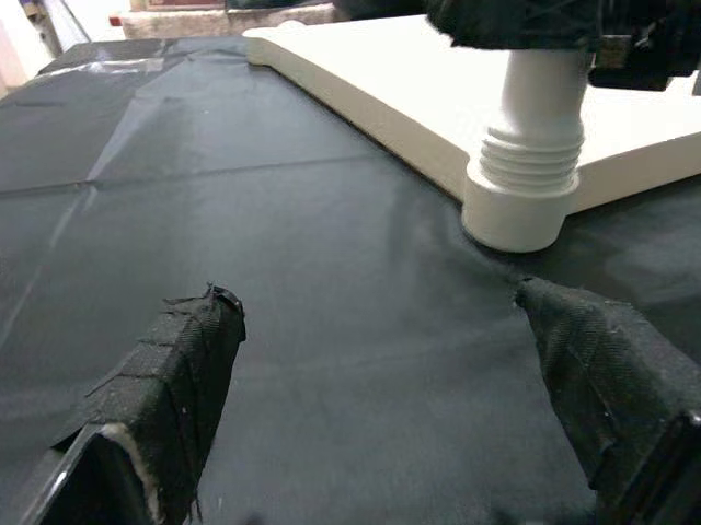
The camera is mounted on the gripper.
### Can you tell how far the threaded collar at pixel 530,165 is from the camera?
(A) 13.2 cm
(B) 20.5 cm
(B)

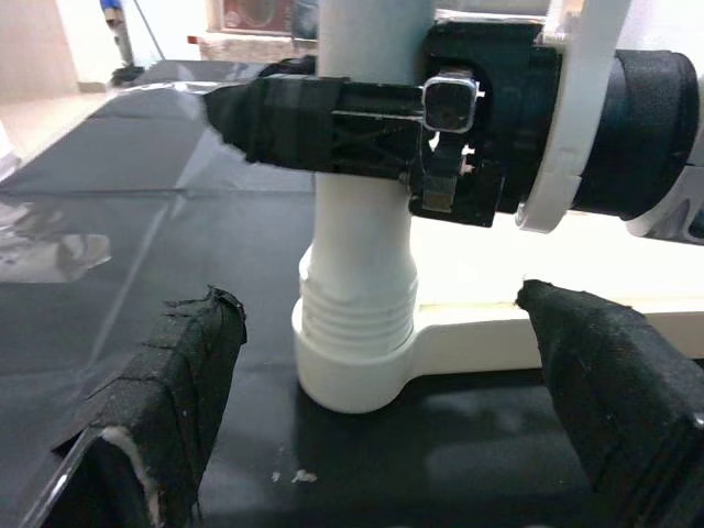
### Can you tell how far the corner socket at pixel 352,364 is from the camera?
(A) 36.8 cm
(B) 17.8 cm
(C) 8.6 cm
(B)

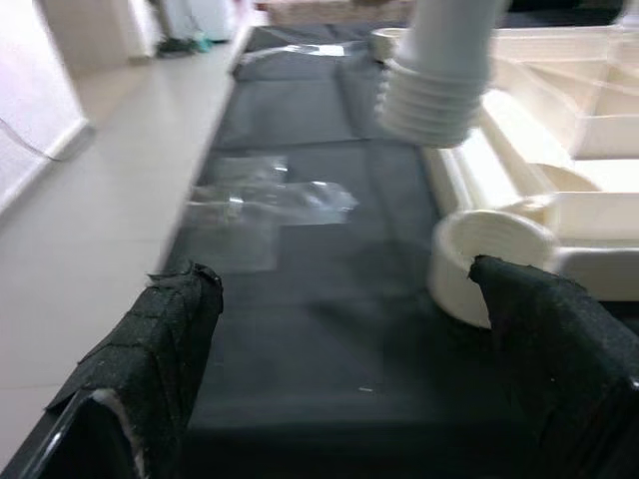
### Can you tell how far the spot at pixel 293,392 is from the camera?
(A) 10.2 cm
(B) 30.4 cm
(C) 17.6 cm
(C)

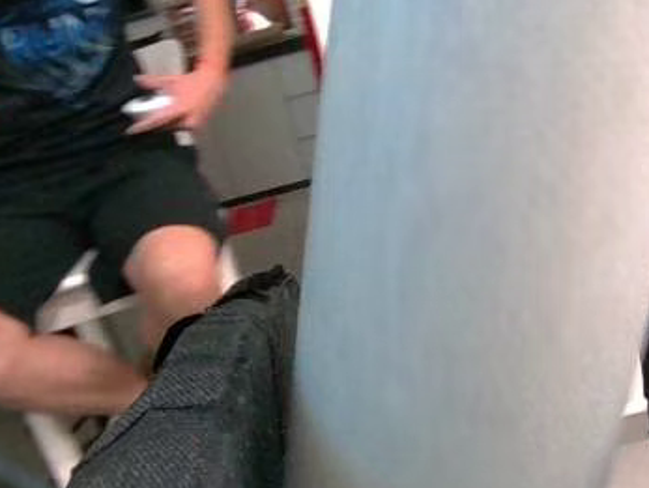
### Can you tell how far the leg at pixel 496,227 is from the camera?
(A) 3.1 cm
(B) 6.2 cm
(B)

